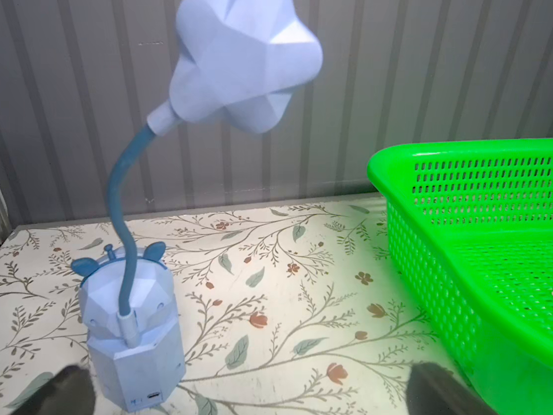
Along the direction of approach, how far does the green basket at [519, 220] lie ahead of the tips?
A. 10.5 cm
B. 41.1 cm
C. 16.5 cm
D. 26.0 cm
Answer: D.
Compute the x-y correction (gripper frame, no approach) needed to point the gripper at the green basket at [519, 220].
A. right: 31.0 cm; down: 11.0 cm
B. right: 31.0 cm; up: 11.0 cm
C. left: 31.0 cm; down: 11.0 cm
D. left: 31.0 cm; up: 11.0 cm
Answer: A.
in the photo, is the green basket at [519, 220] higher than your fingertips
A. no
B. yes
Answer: B.
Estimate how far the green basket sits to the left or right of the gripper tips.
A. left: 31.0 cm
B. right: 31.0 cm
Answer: B.
